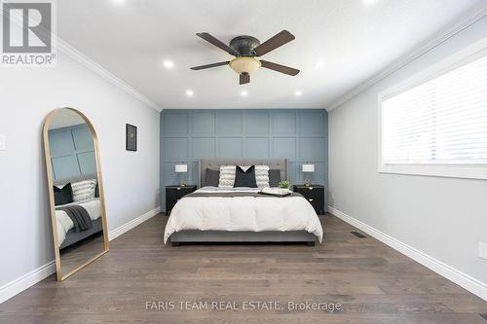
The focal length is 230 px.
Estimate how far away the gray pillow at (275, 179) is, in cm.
509.4
